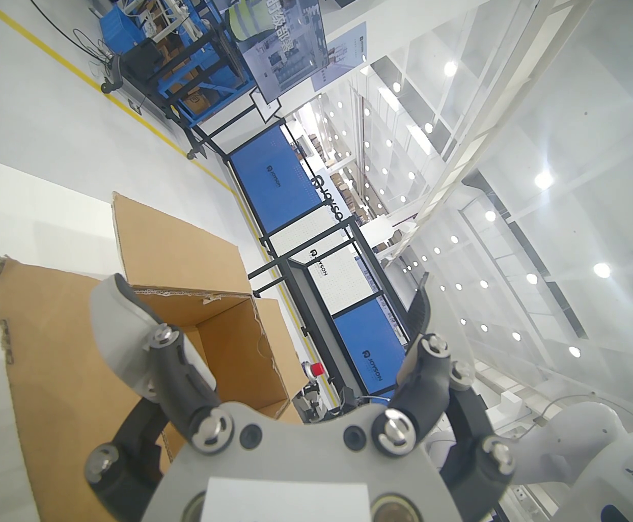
farther from camera: the spot at pixel x=220, y=30 than the spot at pixel x=236, y=170?
A) Yes
B) No
B) No
Give me the depth of the spot at pixel x=336, y=93.
A) 4.89 m
B) 9.46 m
A) 4.89 m
Compute the depth of the spot at pixel x=526, y=390 in camera coordinates.
A) 51.81 m
B) 5.08 m
C) 23.90 m
D) 11.02 m
B) 5.08 m
The spot at pixel x=279, y=107 and the spot at pixel x=552, y=150: which is further from the camera?
A) the spot at pixel x=552, y=150
B) the spot at pixel x=279, y=107
A) the spot at pixel x=552, y=150
What distance separates the spot at pixel x=80, y=71 from the camera?
A) 1.46 m
B) 1.01 m
A) 1.46 m
